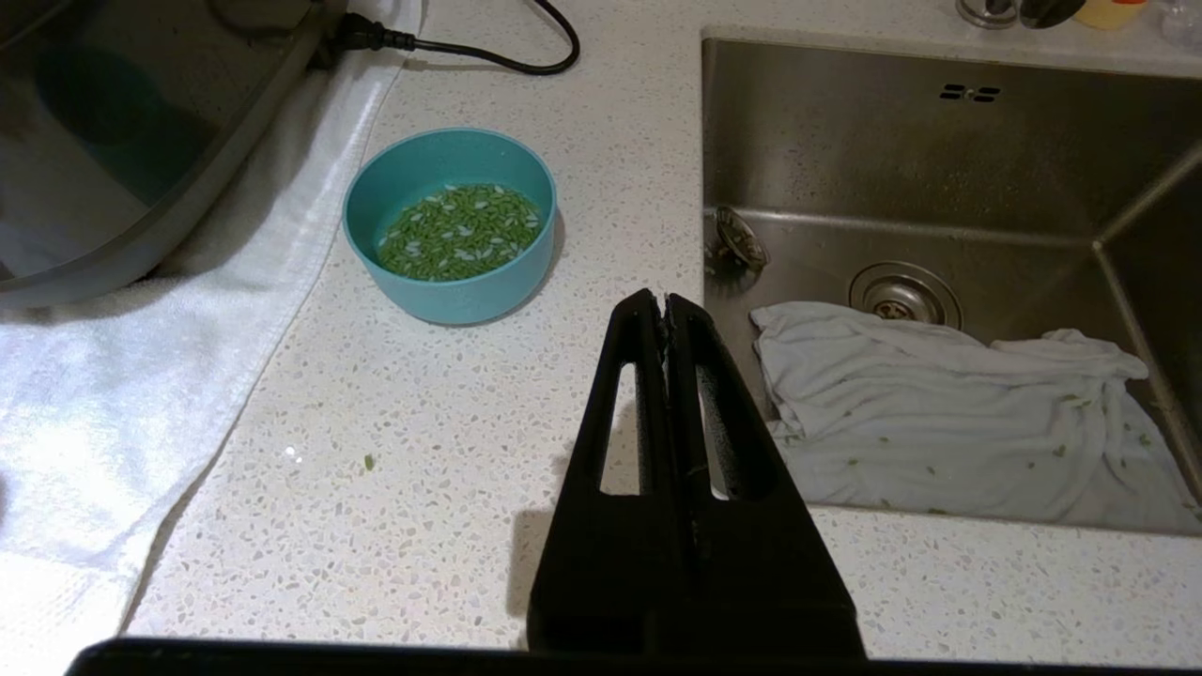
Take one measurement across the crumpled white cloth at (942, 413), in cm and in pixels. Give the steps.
Real span: about 36.6 cm
Edges: (769, 398), (1159, 432)
Span in pixels = sqrt((1159 - 769)^2 + (432 - 398)^2) = 391 px
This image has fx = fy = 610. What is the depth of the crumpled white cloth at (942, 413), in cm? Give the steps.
Depth = focal length * real span / span in pixels = 610 * 36.6 / 391 = 57.1 cm
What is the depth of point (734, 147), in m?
0.58
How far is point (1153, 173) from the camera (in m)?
0.57
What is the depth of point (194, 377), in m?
0.33
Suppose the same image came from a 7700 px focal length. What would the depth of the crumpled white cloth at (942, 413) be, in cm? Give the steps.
Depth = focal length * real span / span in pixels = 7700 * 36.6 / 391 = 720.8 cm
